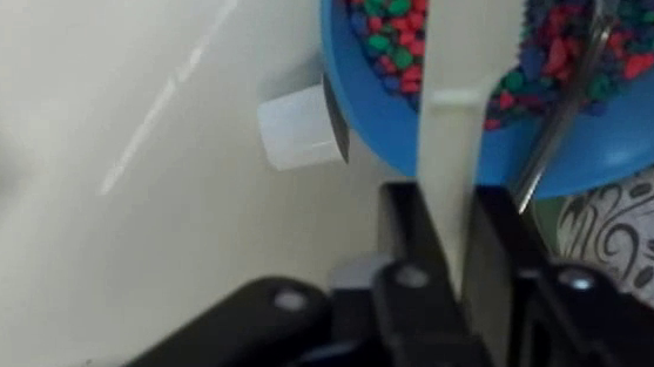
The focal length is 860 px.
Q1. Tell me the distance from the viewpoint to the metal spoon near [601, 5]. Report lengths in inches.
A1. Estimated at 10.5 in.

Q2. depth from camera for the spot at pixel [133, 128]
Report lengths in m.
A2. Around 0.338 m.

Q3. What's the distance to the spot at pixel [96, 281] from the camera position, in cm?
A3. 39.4 cm, roughly.

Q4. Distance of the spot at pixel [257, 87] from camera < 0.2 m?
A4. no

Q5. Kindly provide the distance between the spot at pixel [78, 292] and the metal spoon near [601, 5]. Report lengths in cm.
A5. Around 25.9 cm.

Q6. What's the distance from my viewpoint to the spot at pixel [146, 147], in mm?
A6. 347 mm.

